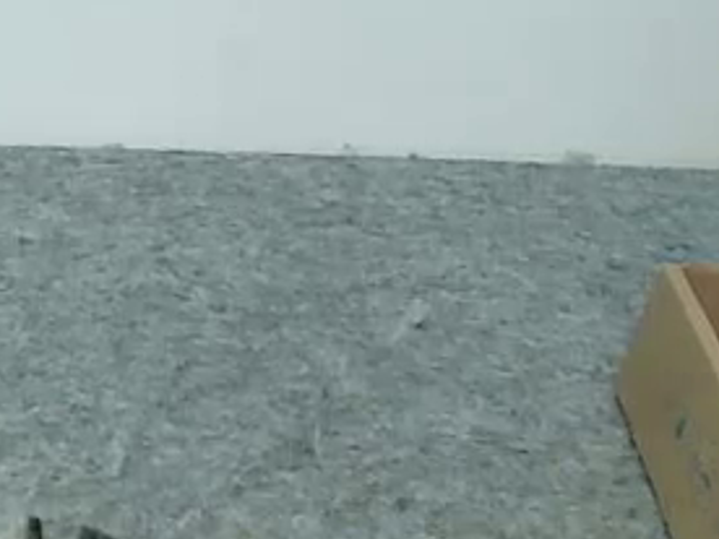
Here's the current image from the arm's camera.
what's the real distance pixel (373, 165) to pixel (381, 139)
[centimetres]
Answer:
1.4 centimetres.
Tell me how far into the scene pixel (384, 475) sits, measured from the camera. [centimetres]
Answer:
37.5 centimetres.
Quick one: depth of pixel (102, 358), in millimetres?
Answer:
400 millimetres.
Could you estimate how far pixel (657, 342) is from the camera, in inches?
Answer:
15.5 inches.
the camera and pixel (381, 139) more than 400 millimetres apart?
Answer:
Yes.
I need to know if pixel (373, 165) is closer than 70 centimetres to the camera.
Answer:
Yes.
